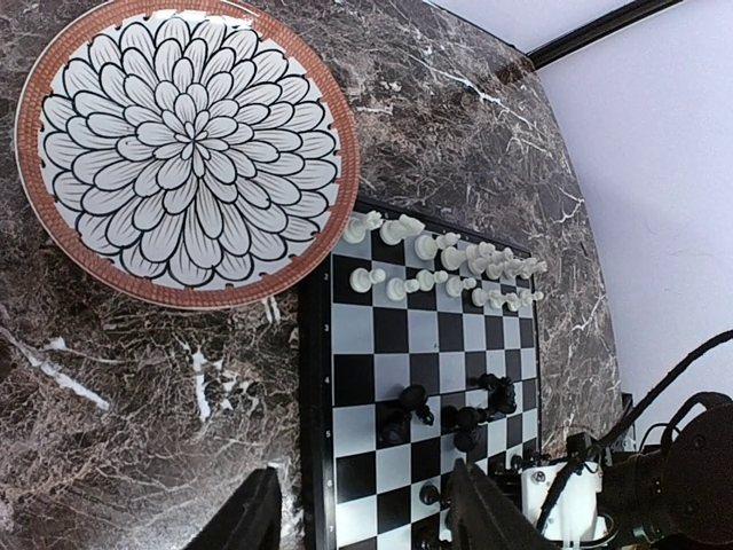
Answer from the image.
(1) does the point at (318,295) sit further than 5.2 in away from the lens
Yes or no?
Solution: yes
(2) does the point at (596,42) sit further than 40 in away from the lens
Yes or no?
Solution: no
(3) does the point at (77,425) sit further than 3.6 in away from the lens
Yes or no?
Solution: yes
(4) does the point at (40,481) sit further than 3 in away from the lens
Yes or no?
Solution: yes
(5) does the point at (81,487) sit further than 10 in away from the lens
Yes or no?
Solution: no
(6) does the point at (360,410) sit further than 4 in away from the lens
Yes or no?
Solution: yes
